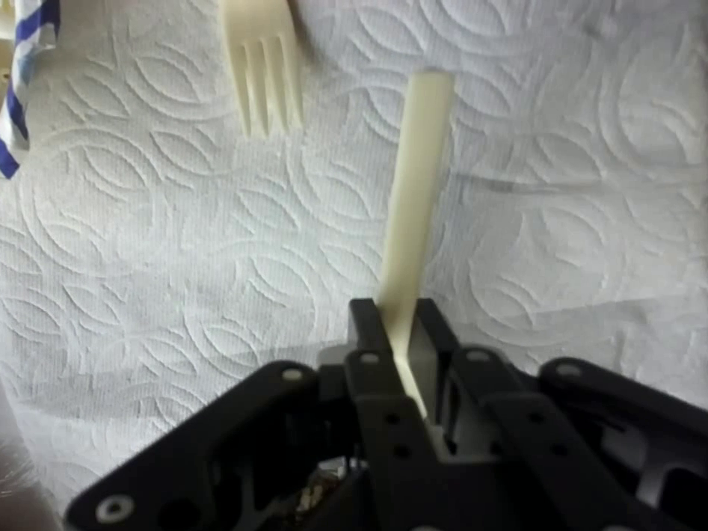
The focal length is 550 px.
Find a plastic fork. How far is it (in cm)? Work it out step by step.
Pixel: (266, 74)
Edge pixels: (229, 71), (300, 56)
Apparent size = √((300 - 229)² + (71 - 56)²) = 73 px
Actual size ≈ 2.5 cm
Depth = focal length × actual size / apparent size = 550 × 2.5 / 73 = 18.8 cm
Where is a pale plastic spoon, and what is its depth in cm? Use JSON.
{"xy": [416, 186], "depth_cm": 14.6}
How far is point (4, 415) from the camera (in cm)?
24.4
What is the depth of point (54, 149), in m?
0.207
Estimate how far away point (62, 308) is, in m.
0.227
